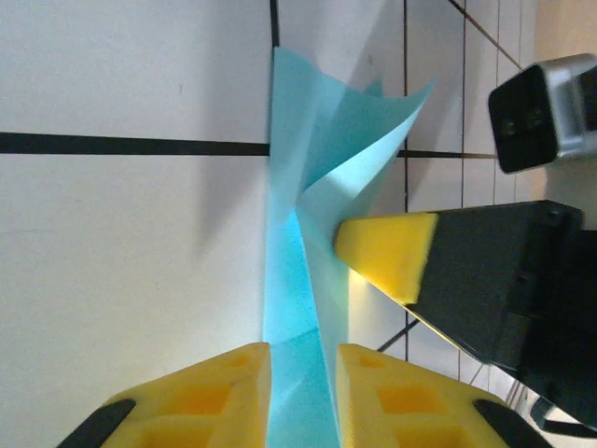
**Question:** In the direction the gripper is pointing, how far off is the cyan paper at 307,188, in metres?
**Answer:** around 0.06 m

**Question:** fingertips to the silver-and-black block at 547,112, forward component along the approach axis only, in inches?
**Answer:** around 3 in

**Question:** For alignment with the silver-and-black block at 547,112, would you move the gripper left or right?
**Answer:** right

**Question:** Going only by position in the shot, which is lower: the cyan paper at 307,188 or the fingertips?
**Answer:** the fingertips

